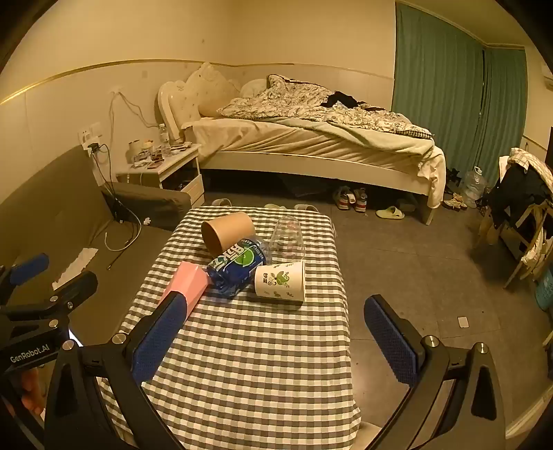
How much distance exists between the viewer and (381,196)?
1.610m

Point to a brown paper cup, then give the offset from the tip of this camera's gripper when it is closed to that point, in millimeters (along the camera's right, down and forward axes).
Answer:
[228, 231], offset (-91, -38, 271)

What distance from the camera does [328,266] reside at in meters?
0.427

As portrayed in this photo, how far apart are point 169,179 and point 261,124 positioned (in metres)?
0.701

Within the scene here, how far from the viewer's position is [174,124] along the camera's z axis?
131.7cm

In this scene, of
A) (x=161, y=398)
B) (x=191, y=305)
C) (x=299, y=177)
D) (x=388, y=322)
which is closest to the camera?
(x=388, y=322)

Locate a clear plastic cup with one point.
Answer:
(288, 238)

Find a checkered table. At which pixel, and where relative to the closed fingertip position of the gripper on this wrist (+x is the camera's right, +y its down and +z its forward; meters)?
[259,363], offset (-0.025, 0.159, 0.144)

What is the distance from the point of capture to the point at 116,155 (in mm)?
986

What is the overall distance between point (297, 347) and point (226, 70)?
2.904 metres

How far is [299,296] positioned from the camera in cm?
32.9

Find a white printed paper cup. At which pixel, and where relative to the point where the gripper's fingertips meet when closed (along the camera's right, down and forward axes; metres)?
[282, 280], offset (0.009, 0.040, 0.202)

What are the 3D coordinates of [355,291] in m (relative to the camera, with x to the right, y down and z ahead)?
(0.394, 0.296, 0.981)

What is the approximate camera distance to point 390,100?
209.4 cm

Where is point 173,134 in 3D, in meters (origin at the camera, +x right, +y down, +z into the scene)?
(-0.762, -0.729, 1.338)

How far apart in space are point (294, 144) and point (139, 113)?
110.3 cm

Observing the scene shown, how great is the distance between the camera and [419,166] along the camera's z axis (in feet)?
3.759

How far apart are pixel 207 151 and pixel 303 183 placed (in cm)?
79.4

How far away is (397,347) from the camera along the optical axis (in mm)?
70

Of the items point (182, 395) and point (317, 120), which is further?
point (317, 120)

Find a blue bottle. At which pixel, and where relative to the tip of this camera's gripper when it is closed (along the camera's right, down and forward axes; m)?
(238, 265), offset (-0.063, 0.019, 0.221)

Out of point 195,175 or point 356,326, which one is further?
point 195,175

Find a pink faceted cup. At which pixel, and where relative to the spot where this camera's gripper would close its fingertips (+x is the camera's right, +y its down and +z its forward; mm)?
(188, 282), offset (-145, 46, 195)
